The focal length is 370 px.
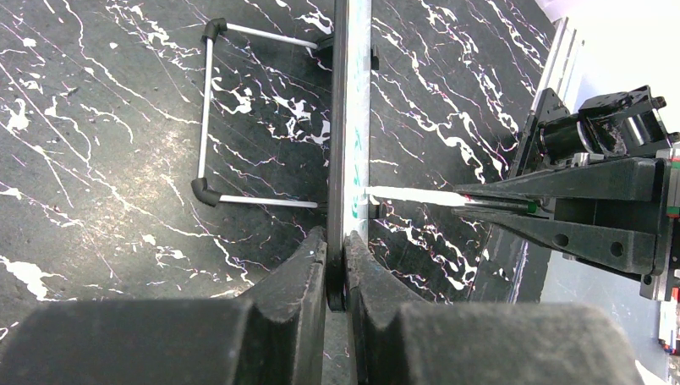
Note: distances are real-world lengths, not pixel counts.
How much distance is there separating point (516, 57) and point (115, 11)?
53.1 cm

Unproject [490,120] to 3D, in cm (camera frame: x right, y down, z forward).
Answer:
(20.5, -9.8, 49.5)

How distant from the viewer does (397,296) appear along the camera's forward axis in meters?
0.080

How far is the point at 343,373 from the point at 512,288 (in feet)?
0.844

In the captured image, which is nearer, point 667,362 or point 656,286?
point 656,286

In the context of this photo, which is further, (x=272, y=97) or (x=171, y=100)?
(x=272, y=97)

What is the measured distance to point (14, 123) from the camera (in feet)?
0.753

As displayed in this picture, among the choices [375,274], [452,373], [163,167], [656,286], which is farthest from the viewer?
[163,167]

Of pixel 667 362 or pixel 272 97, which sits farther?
pixel 667 362

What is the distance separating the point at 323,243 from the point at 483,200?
7.37 inches

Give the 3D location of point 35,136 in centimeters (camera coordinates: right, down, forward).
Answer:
(-19.8, -3.6, 23.4)

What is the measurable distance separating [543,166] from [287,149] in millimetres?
401

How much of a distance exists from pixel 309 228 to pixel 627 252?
22.4 cm

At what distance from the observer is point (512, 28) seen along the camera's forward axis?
571mm

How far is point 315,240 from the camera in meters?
0.124

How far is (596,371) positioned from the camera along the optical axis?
1.16 inches

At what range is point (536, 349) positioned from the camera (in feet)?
0.101

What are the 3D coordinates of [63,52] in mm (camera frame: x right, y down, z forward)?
(-192, -97, 250)

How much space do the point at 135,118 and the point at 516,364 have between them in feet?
0.972

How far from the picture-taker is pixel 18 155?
0.747 feet

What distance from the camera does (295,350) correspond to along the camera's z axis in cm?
5.1

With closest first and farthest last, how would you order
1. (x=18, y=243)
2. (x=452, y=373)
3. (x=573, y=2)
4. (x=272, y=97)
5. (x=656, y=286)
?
(x=452, y=373), (x=656, y=286), (x=18, y=243), (x=272, y=97), (x=573, y=2)

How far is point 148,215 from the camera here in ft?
0.852
